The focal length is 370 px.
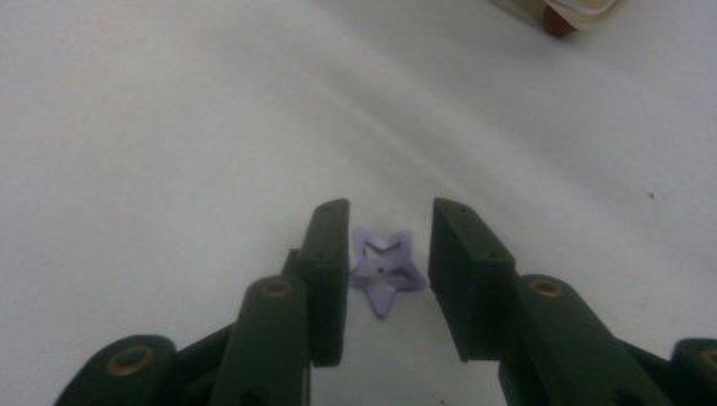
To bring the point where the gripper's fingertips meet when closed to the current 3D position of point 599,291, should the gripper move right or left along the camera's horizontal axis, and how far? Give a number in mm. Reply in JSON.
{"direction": "right", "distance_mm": 78}

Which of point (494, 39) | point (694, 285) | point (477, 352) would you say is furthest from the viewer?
point (494, 39)

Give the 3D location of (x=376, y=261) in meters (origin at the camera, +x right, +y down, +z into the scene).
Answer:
(0.006, 0.020, 0.124)

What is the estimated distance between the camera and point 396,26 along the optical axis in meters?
0.163

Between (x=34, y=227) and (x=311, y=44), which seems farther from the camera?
(x=311, y=44)

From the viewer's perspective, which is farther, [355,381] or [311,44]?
[311,44]

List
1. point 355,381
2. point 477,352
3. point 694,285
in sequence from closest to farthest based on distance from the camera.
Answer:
1. point 477,352
2. point 355,381
3. point 694,285

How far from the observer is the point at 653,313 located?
13.0 centimetres

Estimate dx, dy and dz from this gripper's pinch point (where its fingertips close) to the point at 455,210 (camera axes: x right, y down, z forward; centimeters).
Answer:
(1.5, -0.5, -2.3)

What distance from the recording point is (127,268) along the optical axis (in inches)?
4.55

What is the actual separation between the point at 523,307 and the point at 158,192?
0.386ft

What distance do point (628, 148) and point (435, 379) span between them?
125 millimetres

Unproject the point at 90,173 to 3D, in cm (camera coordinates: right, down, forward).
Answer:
(-9.2, -1.0, 12.5)

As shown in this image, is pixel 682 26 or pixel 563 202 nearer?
pixel 563 202

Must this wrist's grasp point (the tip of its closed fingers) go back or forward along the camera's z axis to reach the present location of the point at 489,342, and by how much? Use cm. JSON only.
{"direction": "back", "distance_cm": 3.9}

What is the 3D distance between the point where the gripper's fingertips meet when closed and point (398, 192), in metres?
0.027

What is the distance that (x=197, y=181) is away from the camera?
129mm

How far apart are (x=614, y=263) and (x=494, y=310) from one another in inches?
3.67

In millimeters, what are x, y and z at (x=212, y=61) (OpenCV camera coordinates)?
(-59, -57, 147)

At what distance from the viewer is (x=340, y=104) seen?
0.480 feet

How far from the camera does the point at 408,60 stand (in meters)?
0.158

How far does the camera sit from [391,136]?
14.4 centimetres

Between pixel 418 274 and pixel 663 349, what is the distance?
8.9 cm

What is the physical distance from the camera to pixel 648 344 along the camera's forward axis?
12.6 centimetres

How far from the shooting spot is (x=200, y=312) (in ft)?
0.372

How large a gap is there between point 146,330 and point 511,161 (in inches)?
5.54

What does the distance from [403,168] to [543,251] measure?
6.0 cm
